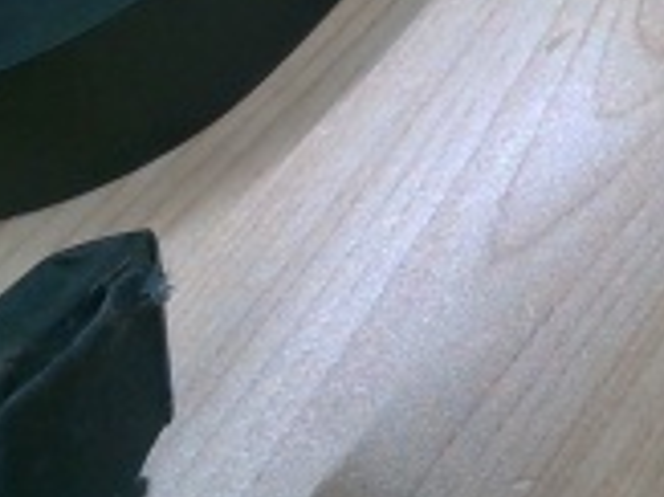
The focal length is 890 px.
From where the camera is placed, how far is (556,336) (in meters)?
0.123

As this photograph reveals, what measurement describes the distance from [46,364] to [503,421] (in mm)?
65

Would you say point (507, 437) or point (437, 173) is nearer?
point (507, 437)

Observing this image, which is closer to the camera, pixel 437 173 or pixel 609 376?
pixel 609 376

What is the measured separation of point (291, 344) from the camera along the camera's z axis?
13.3cm

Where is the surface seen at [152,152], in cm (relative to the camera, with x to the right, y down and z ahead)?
(-3.0, -1.6, 15.3)

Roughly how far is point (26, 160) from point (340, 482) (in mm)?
71

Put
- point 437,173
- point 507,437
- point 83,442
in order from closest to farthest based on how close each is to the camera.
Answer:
point 83,442, point 507,437, point 437,173

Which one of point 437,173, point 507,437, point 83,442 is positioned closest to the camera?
point 83,442

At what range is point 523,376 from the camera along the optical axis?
0.122 metres

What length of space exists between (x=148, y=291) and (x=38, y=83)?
0.054 meters

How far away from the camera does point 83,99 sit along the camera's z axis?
13.9cm

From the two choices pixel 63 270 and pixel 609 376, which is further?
pixel 609 376

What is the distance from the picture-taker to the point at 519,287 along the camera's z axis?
12.8 cm

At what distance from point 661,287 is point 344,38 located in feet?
0.237

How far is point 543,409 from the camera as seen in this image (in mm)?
119

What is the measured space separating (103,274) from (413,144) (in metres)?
0.070

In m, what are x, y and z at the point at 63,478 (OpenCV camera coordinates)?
(-0.022, 0.019, 0.078)

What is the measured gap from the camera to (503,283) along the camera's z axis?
0.424ft

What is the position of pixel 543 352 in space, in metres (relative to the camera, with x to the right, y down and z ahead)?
(0.030, 0.015, 0.123)

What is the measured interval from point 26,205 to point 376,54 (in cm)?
6.5

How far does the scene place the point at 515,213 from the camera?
0.441 ft

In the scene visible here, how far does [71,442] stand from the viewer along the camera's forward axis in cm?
7.9
